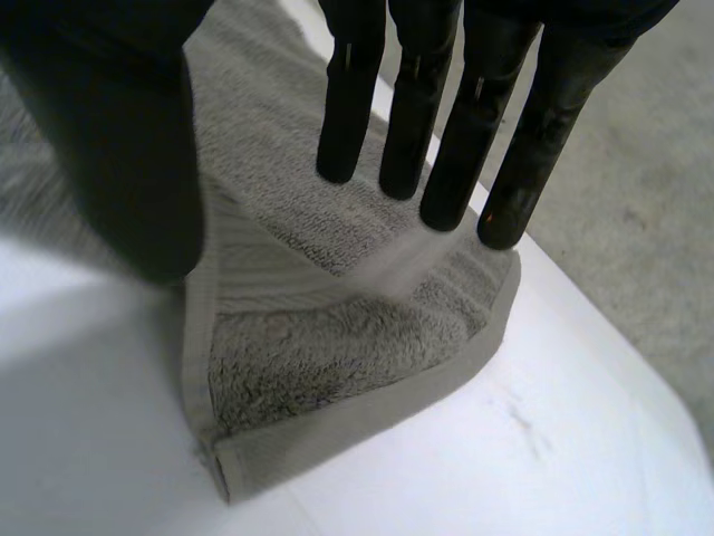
Let me check the distance from pixel <250, 363> to pixel <211, 337>. Measure in centimetres.
Answer:
1.8
Who's farther from the camera here, pixel <619, 432> or pixel <336, 487>?
Answer:
pixel <619, 432>
ok so pixel <141, 461> and pixel <674, 455>, which one is further away from the camera in this shot
Answer:
pixel <674, 455>
In terms of depth, which comes first from the camera: pixel <250, 363> or pixel <161, 393>?
Answer:
pixel <161, 393>
Is it more than 10 centimeters from the camera to pixel <211, 337>?
Answer:
Yes.
